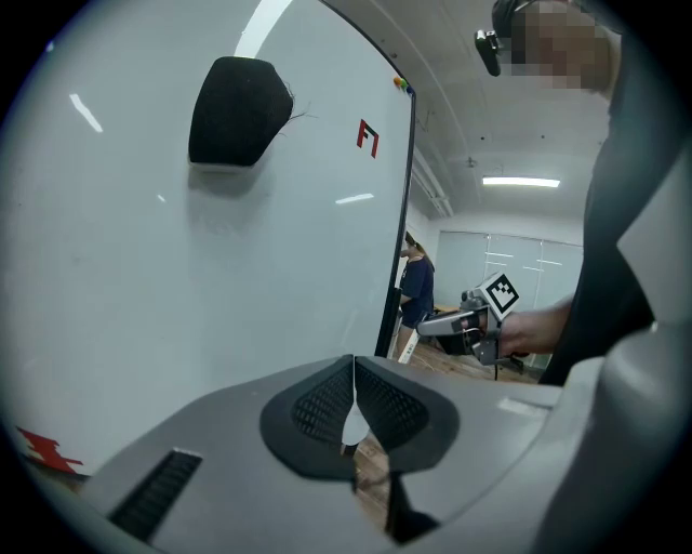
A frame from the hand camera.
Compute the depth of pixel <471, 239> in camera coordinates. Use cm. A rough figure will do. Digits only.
288
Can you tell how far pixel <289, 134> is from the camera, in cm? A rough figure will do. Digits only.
14
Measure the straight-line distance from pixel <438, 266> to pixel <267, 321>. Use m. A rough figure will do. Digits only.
3.75
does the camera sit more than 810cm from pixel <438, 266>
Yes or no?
No.
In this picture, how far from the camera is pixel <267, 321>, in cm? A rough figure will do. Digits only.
17
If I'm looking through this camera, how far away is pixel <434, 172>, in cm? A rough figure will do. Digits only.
249
